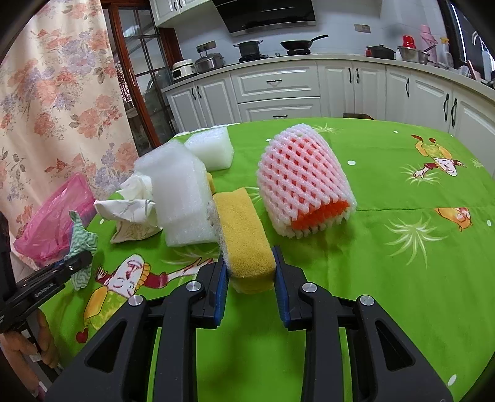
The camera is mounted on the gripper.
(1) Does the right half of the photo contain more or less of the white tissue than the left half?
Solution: less
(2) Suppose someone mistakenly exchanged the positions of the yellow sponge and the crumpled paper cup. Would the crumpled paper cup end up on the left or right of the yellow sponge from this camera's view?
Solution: right
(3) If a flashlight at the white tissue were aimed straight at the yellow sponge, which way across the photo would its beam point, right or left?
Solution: right
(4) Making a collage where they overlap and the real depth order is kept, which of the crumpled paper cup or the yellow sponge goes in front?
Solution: the yellow sponge
